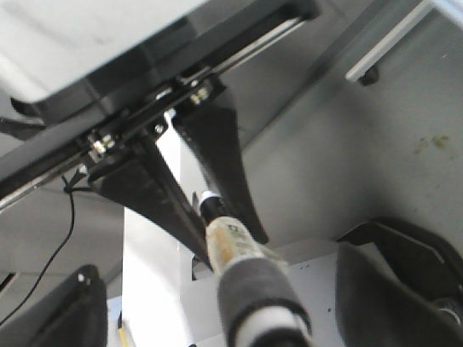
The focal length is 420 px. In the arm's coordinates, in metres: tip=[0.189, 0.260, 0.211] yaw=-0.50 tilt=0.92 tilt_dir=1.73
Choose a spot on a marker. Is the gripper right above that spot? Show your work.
Marker: at (260, 306)
Spot straight below the gripper: (225, 292)
Gap right in the image ≈ 0.014 m
Gap up in the image ≈ -0.004 m
Image right, in the arm's axes = (cos(yaw), sin(yaw)) = (cos(-0.50), sin(-0.50)) = (0.878, -0.479)
Image up, in the arm's axes = (-sin(yaw), cos(yaw)) = (0.479, 0.878)
Move = gap right × image right + gap up × image up = 0.014 × (0.878, -0.479) + (-0.004) × (0.479, 0.878) = (0.010, -0.010) m
Target = tip + move = (0.189, 0.260) + (0.010, -0.010) = (0.199, 0.250) m
Length of the move = √(0.010² + (-0.010)²) = 0.014 m
Lined up (within 0.02 m)? 0.014 < 0.02, so yes
